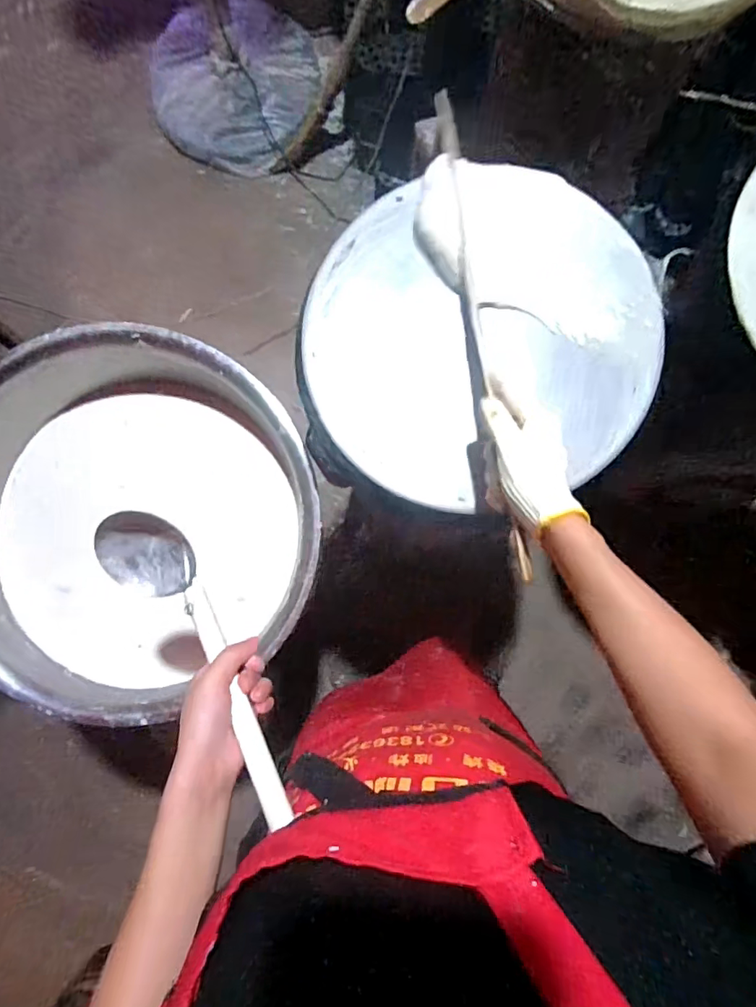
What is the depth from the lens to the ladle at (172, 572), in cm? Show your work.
Edges: (103, 521), (293, 821)
Real size across the line of sight: about 31.0 cm
Size in pixels = sqrt((293 - 103)^2 + (821 - 521)^2) = 355 px
Focal length: about 520 px
Depth = focal length * real size / size in pixels = 520 * 31.0 / 355 = 45.4 cm
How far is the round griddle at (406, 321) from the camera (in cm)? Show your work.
Edges: (298, 339), (665, 339)
Real size across the line of sight: about 38.9 cm
Size in pixels = 665 - 298 = 367 px
Depth = focal length * real size / size in pixels = 520 * 38.9 / 367 = 55.1 cm
